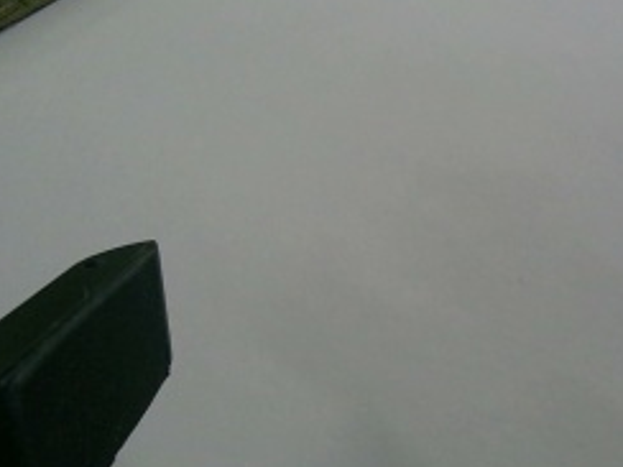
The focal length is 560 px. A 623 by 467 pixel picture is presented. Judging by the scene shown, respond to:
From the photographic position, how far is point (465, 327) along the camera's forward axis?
20.3 centimetres

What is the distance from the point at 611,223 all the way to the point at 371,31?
17.9 centimetres

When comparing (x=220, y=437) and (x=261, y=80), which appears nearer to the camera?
(x=220, y=437)

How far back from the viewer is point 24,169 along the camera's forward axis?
12.22 inches

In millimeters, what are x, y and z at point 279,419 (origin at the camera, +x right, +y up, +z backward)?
(-11, -66, -199)

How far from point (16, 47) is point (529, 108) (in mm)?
327

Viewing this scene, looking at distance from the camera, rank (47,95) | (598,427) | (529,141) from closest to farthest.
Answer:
(598,427) → (529,141) → (47,95)

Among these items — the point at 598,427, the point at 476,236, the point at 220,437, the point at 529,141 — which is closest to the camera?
the point at 598,427

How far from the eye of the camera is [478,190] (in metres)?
0.238

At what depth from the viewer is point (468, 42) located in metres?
0.299

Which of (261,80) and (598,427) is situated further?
(261,80)

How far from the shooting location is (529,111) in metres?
0.259

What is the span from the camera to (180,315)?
0.771 feet

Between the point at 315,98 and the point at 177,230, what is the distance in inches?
3.98

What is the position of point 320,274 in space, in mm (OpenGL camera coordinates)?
(4, -17, -231)

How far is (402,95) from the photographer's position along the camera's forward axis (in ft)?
0.933

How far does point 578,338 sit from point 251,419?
12.1cm

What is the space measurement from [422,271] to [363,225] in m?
0.035

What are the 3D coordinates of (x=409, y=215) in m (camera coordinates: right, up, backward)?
(0.043, 0.008, -0.238)

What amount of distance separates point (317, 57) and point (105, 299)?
0.265 m

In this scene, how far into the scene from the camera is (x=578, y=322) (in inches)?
7.60

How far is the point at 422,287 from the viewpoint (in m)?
0.217

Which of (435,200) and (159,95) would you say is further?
(159,95)
